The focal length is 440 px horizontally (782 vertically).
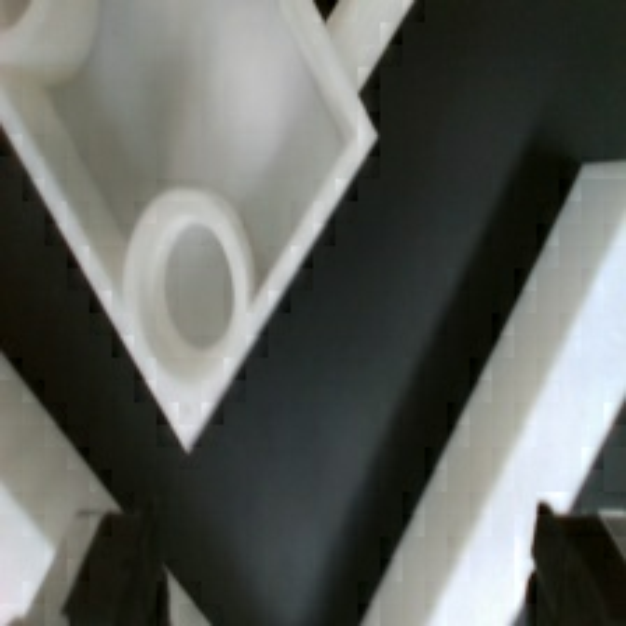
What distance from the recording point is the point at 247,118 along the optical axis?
0.144m

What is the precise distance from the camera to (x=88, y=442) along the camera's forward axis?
15.1cm

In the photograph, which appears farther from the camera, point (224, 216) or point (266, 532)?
point (266, 532)

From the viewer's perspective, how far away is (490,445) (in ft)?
0.463

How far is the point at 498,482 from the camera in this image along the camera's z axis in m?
0.132

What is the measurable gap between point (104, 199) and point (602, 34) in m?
0.169

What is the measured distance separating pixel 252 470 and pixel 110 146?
7.6 centimetres

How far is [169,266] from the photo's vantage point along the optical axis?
146mm

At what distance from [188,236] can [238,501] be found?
5.4 centimetres

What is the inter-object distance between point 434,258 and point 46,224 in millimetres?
130

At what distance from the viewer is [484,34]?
0.148 meters

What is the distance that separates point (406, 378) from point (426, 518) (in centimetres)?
2.8

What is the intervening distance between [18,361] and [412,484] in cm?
13.7

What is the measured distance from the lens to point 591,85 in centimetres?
15.2

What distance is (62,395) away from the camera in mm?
149

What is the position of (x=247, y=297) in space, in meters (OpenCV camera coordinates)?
(-0.020, -0.002, 0.126)

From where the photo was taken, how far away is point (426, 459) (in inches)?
6.21

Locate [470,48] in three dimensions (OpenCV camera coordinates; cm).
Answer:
(5.1, -4.9, 14.8)

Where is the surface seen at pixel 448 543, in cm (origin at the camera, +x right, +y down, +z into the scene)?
(4.2, 4.2, 14.0)

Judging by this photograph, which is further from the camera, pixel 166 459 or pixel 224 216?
pixel 166 459

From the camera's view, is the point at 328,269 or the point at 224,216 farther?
the point at 328,269
